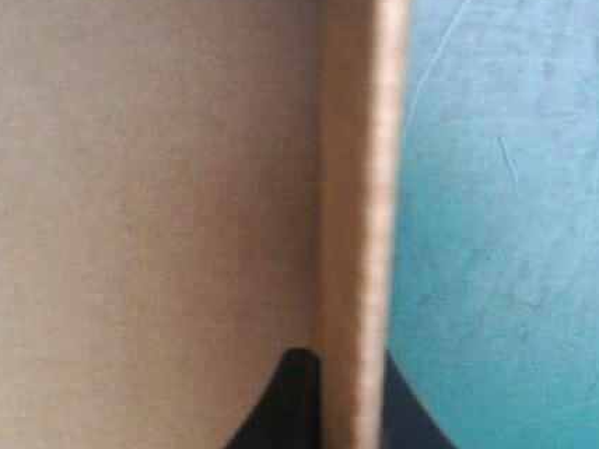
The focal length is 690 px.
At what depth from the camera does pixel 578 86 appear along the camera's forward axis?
0.165 m

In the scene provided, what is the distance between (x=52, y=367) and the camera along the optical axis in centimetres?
18.3

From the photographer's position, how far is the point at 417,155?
170 millimetres

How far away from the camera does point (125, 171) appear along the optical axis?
0.168 m

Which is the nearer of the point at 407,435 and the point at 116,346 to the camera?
the point at 407,435

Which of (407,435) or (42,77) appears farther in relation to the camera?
(42,77)

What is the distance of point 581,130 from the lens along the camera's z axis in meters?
0.167

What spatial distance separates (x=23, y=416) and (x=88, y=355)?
0.084 ft

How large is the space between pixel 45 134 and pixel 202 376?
72 mm

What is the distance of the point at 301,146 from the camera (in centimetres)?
16.5

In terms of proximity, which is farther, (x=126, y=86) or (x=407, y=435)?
(x=126, y=86)

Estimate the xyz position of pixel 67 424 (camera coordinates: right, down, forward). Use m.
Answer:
(-0.061, 0.053, 0.188)

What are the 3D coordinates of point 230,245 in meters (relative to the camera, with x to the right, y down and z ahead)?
(-0.017, 0.005, 0.172)

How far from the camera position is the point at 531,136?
168 mm

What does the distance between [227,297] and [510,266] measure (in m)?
0.073

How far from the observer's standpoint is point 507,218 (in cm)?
17.3

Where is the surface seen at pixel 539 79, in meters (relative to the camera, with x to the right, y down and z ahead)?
(0.058, -0.035, 0.164)

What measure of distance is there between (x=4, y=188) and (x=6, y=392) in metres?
0.055

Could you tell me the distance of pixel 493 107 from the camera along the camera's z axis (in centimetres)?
16.6

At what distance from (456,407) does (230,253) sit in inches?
2.94
